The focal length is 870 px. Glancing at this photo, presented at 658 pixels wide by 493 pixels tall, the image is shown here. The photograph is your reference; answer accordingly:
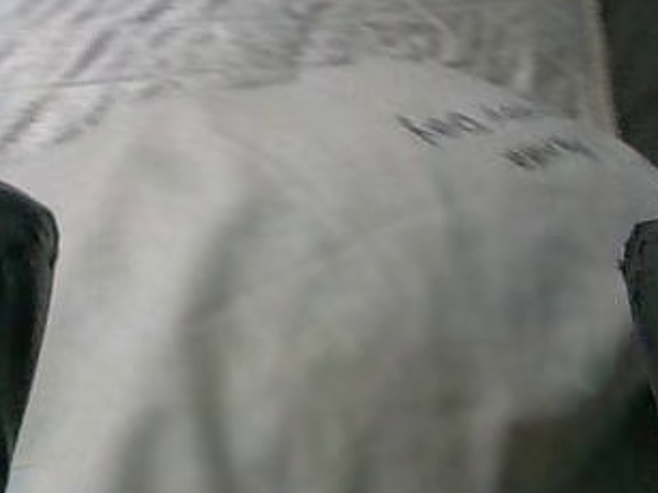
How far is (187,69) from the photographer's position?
0.791m

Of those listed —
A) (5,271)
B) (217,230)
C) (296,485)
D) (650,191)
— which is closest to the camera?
(5,271)

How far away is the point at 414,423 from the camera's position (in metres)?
0.363

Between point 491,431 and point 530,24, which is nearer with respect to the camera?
point 491,431

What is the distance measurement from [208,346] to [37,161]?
6.54 inches

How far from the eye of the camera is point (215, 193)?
0.398m

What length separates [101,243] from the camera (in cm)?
36.7

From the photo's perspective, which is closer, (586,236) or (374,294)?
(374,294)

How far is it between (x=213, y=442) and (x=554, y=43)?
2.677 ft

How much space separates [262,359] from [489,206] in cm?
16.7

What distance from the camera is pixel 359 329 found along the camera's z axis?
37.1 centimetres

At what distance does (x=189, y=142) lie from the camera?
0.440 meters

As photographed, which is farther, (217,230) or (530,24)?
(530,24)

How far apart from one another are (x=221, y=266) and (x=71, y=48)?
0.485 metres

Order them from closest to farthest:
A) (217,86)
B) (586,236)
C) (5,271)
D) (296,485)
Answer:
(5,271) → (296,485) → (586,236) → (217,86)

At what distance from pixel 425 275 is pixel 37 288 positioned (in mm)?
321

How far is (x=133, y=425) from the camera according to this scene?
0.301m

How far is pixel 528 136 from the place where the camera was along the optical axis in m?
0.527

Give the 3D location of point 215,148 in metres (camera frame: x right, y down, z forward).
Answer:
(-0.057, -0.048, 0.433)

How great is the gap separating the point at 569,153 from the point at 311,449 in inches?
11.00

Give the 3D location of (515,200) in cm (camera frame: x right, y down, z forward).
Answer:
(9.6, -2.4, 46.6)

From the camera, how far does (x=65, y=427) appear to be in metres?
0.299

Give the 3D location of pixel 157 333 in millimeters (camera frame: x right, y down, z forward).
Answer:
(-65, 33, 330)
